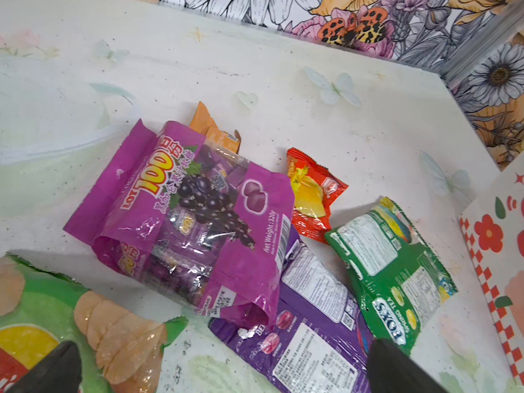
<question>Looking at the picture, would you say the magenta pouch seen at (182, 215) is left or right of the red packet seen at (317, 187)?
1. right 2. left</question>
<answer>2</answer>
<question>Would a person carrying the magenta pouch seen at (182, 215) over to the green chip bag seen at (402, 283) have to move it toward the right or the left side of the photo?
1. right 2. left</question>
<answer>1</answer>
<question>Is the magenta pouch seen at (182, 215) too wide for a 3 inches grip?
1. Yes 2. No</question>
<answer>1</answer>
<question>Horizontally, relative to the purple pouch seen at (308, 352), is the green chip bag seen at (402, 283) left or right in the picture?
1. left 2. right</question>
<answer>2</answer>
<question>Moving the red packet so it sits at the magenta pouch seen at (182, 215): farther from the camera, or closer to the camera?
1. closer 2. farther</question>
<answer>1</answer>
